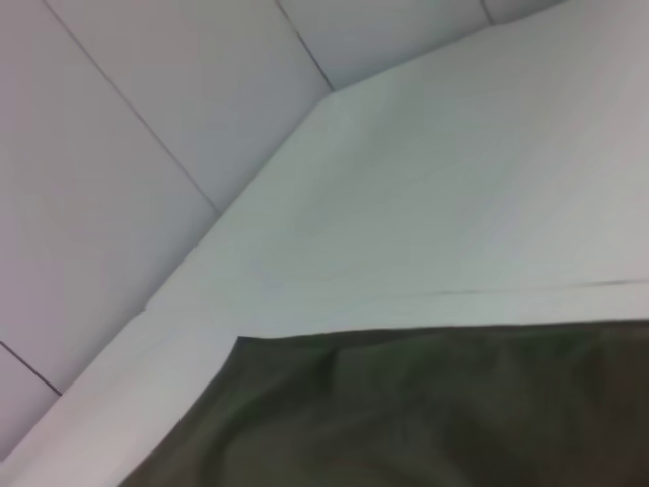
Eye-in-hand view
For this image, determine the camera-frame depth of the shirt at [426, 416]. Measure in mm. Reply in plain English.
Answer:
Relative to the camera, the shirt at [426, 416] sits at a depth of 420 millimeters.
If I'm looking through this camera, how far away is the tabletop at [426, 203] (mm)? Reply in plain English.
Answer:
Along the camera's viewing axis, the tabletop at [426, 203] is 656 millimeters out.
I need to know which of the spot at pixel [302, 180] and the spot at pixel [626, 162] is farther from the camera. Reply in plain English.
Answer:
Looking at the spot at pixel [302, 180] and the spot at pixel [626, 162], the one further back is the spot at pixel [302, 180].
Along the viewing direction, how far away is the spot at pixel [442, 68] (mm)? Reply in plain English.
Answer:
In this image, the depth of the spot at pixel [442, 68] is roughly 934 millimeters.
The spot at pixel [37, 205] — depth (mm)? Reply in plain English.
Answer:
The z-distance from the camera to the spot at pixel [37, 205] is 862 millimeters.
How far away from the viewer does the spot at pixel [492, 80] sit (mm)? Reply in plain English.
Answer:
Seen from the camera, the spot at pixel [492, 80] lies at a depth of 796 millimeters.
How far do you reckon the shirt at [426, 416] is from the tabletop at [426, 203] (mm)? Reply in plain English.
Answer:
Between the shirt at [426, 416] and the tabletop at [426, 203], the distance is 288 millimeters.
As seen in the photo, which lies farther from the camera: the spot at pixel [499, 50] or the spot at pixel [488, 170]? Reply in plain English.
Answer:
From the camera's viewpoint, the farther of the spot at pixel [499, 50] and the spot at pixel [488, 170] is the spot at pixel [499, 50].
